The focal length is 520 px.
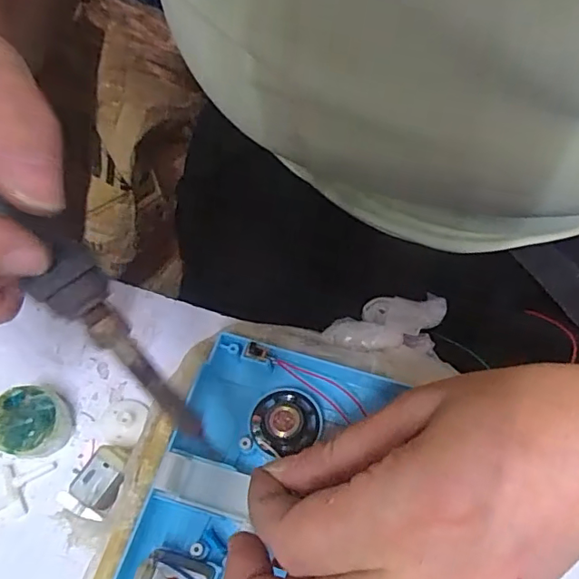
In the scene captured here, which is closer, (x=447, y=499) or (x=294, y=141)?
(x=447, y=499)

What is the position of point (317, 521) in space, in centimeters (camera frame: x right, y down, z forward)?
(0.8, 6.4, 13.3)

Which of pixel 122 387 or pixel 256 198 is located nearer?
pixel 122 387

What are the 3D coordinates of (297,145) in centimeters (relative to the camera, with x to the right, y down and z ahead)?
(0.5, -6.2, 25.5)

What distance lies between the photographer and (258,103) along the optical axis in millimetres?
249

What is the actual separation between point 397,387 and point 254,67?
0.140 metres

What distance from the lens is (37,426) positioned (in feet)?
0.785

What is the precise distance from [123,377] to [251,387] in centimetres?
7.9

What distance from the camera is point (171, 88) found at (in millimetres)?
616

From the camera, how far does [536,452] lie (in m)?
0.131

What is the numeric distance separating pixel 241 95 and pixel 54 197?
121mm

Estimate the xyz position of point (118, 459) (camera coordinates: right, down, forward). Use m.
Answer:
(-0.076, 0.077, 0.227)

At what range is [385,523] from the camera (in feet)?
0.405

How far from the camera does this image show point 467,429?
0.433 feet

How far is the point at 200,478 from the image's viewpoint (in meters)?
0.197

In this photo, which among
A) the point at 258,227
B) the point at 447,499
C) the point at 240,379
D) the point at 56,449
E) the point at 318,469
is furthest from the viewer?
the point at 258,227

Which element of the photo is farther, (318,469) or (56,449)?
(56,449)

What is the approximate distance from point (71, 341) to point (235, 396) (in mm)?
106

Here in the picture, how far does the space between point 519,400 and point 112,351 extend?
12.5cm

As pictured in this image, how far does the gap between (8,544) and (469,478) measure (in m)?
0.214

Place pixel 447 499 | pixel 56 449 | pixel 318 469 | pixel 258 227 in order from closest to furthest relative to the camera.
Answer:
pixel 447 499, pixel 318 469, pixel 56 449, pixel 258 227

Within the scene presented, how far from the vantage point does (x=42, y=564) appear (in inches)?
8.74

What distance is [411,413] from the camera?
15.8cm
